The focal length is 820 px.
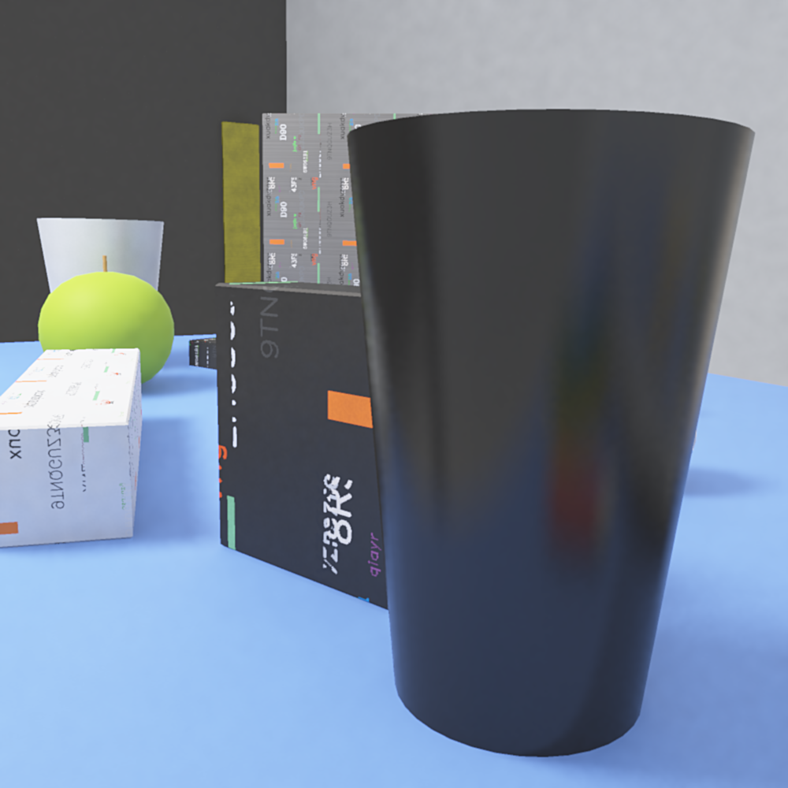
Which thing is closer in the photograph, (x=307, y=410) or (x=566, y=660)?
(x=566, y=660)

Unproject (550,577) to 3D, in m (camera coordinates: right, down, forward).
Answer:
(0.027, 0.032, 0.143)

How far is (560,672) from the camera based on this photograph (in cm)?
14.9

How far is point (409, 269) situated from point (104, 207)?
10.502ft

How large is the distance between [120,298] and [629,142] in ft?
1.341

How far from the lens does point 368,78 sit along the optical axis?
343.5 centimetres

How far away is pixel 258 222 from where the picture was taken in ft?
11.789

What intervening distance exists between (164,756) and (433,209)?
0.364 feet

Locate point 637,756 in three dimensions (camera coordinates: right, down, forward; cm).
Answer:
(4.6, 6.9, 15.4)

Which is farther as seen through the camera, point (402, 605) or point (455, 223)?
point (402, 605)

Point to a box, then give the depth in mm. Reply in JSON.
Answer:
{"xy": [71, 448], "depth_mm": 251}

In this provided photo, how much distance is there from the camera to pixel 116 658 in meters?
0.187

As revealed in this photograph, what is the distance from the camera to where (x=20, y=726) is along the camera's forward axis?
160 mm

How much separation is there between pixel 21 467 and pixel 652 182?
8.00 inches

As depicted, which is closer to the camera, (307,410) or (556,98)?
(307,410)

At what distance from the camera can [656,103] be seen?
2.726 m

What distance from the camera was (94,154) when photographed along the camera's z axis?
9.875 feet

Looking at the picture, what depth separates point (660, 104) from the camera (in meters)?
2.718
